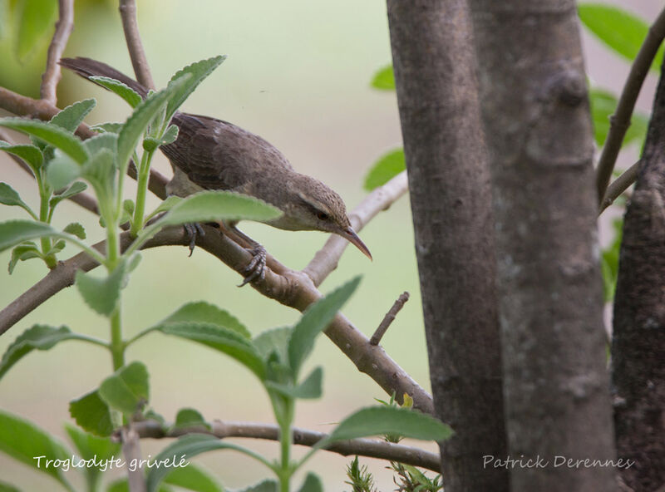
The camera is separated from the spot at pixel x=512, y=230 by 56.6 centimetres.
The camera is separated from the green leaf at pixel x=389, y=425 by 57.4 centimetres.
From the viewpoint of this photo, the spot at pixel x=426, y=195 is 63.8 centimetres away.
The estimated distance from the thin twig at pixel x=301, y=440 to the green leaf at pixel x=389, y=425 is 6.7 centimetres.
The distance between the camera and the thin twig at pixel x=301, y=440 comes out to 61.9 centimetres.
In camera coordinates, the spot at pixel x=500, y=55 has a depth of 56.7 centimetres.
The spot at pixel x=136, y=420 has a depth from the camera of 58.6 centimetres.
